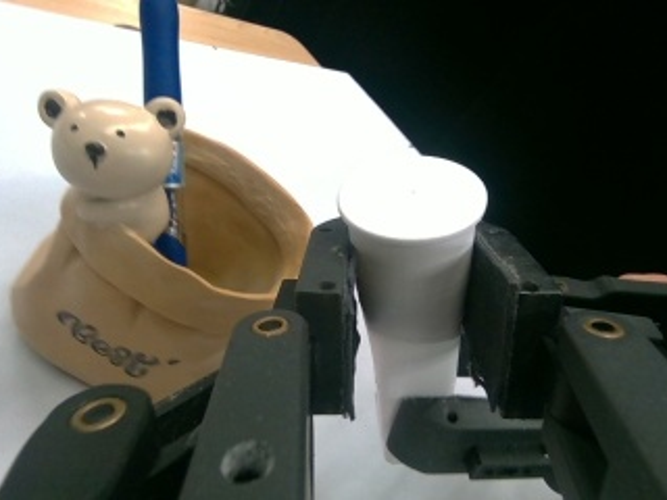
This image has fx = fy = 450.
In the real scene, point [192, 146] and the blue pen at [163, 63] are separated by thirty-two millimetres, point to point.
In the real scene, the tan bear pen holder at [142, 282] and the white tube at [413, 259] are separated by eighty millimetres, point to point.
In the real scene, point [392, 109] and point [36, 373] are separated by one thousand one hundred fifty-four millimetres, point to point.
In the real scene, point [78, 34] and point [378, 44] are separated by one thousand fourteen millimetres, point to point.
